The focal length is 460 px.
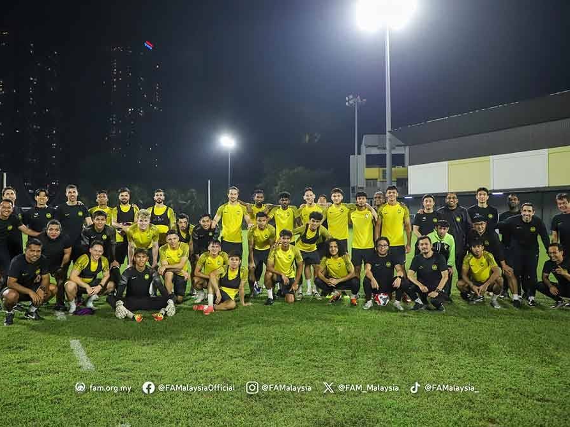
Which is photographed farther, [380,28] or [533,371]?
[380,28]

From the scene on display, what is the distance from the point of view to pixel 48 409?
337 cm

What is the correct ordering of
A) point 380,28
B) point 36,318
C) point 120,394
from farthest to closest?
point 380,28 > point 36,318 > point 120,394

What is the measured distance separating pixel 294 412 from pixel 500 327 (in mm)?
3533

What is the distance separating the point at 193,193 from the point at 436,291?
111ft

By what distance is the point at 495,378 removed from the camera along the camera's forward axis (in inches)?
158

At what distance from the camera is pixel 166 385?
12.4 feet

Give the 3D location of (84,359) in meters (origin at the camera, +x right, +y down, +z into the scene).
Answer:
(-1.95, 1.42, 4.46)

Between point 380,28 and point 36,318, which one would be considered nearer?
point 36,318

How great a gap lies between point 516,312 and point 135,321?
5253 millimetres

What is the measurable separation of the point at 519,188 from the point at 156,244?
25687mm

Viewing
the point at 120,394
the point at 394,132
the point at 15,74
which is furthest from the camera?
the point at 15,74

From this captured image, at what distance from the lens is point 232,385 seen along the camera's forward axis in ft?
12.5

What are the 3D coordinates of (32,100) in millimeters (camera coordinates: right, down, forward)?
(-36878, -16567, 66805)

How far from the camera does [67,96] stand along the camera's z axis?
225ft

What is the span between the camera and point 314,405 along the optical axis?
137 inches

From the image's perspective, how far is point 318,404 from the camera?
348 cm

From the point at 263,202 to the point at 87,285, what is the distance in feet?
12.5

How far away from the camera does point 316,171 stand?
158 feet

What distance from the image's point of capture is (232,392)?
3.67 metres

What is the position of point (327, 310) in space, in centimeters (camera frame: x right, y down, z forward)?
(62, 142, 673)

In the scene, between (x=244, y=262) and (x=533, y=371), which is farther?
(x=244, y=262)

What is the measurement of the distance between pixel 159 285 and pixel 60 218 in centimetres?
223
